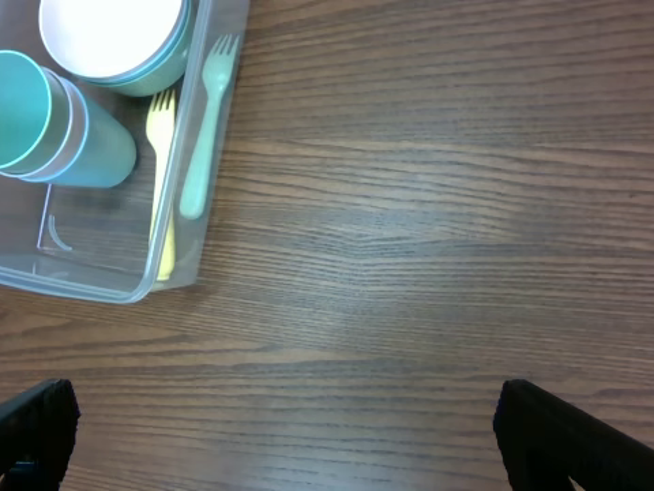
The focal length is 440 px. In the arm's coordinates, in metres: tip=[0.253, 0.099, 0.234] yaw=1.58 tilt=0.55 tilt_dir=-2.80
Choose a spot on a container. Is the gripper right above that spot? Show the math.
Container: pixel (63, 243)
Spot straight below the gripper: (344, 319)
Error right in the picture ≈ -0.250 m
Error up in the picture ≈ 0.061 m
Picture right, in the arm's axes = (cos(yaw), sin(yaw)) = (cos(1.58), sin(1.58)) = (-0.009, 1.000)
Picture up, in the arm's axes = (-sin(yaw), cos(yaw)) = (-1.000, -0.009)
Move = error right × picture right + error up × picture up = -0.250 × (-0.009, 1.000) + 0.061 × (-1.000, -0.009) = (-0.059, -0.251) m
Goal = tip + move = (0.253, 0.099) + (-0.059, -0.251) = (0.194, -0.152) m
Distance to move = √((-0.059)² + (-0.251)²) = 0.258 m
Lined up (within 0.02 m)? 0.258 ≥ 0.02, so no
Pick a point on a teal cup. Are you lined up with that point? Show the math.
Teal cup: pixel (6, 111)
Spot straight below the gripper: (344, 319)
Error right in the picture ≈ -0.228 m
Error up in the picture ≈ 0.145 m
Picture right, in the arm's axes = (cos(yaw), sin(yaw)) = (cos(1.58), sin(1.58)) = (-0.009, 1.000)
Picture up, in the arm's axes = (-sin(yaw), cos(yaw)) = (-1.000, -0.009)
Move = error right × picture right + error up × picture up = -0.228 × (-0.009, 1.000) + 0.145 × (-1.000, -0.009) = (-0.143, -0.229) m
Goal = tip + move = (0.253, 0.099) + (-0.143, -0.229) = (0.110, -0.130) m
Distance to move = √((-0.143)² + (-0.229)²) = 0.270 m
Lined up (within 0.02 m)? 0.270 ≥ 0.02, so no
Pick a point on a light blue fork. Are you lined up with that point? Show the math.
Light blue fork: pixel (218, 70)
Spot straight below the gripper: (344, 319)
Error right in the picture ≈ -0.085 m
Error up in the picture ≈ 0.178 m
Picture right, in the arm's axes = (cos(yaw), sin(yaw)) = (cos(1.58), sin(1.58)) = (-0.009, 1.000)
Picture up, in the arm's axes = (-sin(yaw), cos(yaw)) = (-1.000, -0.009)
Move = error right × picture right + error up × picture up = -0.085 × (-0.009, 1.000) + 0.178 × (-1.000, -0.009) = (-0.177, -0.087) m
Goal = tip + move = (0.253, 0.099) + (-0.177, -0.087) = (0.076, 0.012) m
Distance to move = √((-0.177)² + (-0.087)²) = 0.197 m
Lined up (within 0.02 m)? 0.197 ≥ 0.02, so no
